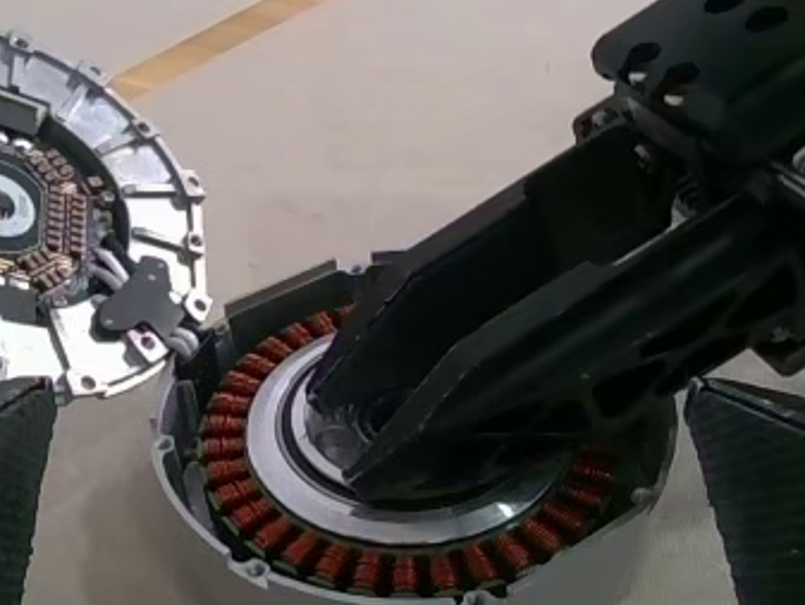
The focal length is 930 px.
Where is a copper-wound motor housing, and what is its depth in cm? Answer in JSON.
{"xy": [369, 601], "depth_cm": 13.4}
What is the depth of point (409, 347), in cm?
16.9
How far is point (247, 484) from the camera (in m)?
0.16
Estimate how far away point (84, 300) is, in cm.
18.4
